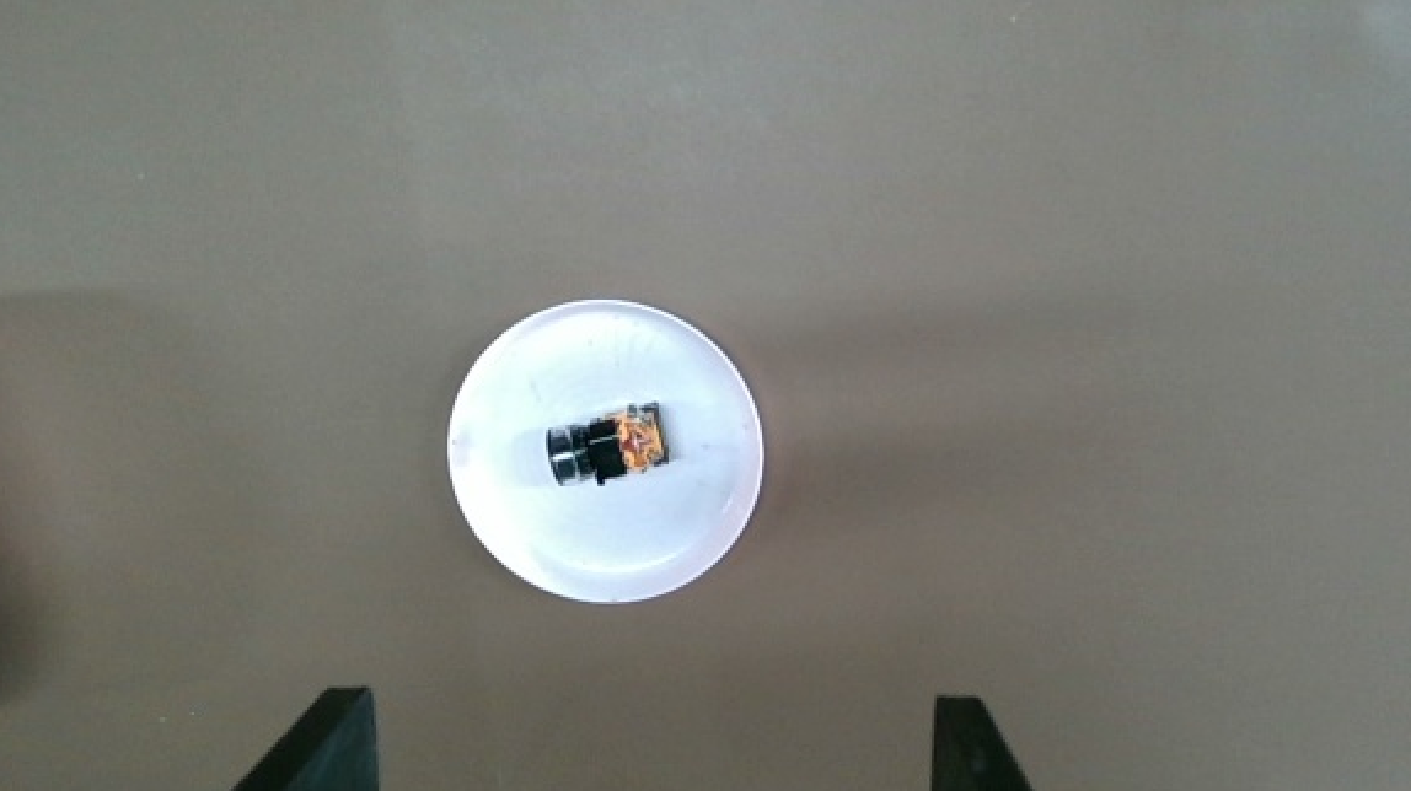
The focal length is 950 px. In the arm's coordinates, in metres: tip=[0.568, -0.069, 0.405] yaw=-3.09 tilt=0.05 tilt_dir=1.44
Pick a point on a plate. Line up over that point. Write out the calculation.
Plate: at (630, 539)
Going straight down, the gripper lands at: (706, 364)
Error right in the image ≈ -0.048 m
Error up in the image ≈ -0.110 m
Image right, in the arm's axes = (cos(yaw), sin(yaw)) = (cos(-3.09), sin(-3.09)) = (-0.999, -0.052)
Image up, in the arm's axes = (-sin(yaw), cos(yaw)) = (0.052, -0.999)
Move = error right × image right + error up × image up = -0.048 × (-0.999, -0.052) + (-0.110) × (0.052, -0.999) = (0.042, 0.112) m
New position = tip + move = (0.568, -0.069) + (0.042, 0.112) = (0.610, 0.043) m
Distance to move = √(0.042² + 0.112²) = 0.120 m
Lined up already (within 0.02 m)? 0.120 ≥ 0.02, so no
